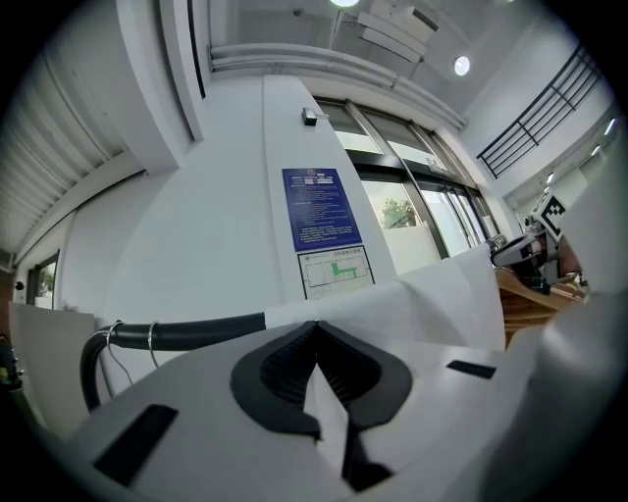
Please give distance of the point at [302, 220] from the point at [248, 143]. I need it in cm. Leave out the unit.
64.1
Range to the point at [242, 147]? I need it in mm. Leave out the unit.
726
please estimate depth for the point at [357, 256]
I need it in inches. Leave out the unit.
24.4
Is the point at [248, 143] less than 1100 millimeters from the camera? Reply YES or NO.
YES.
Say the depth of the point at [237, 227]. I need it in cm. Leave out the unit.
56.6
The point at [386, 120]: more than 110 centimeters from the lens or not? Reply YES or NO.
YES.
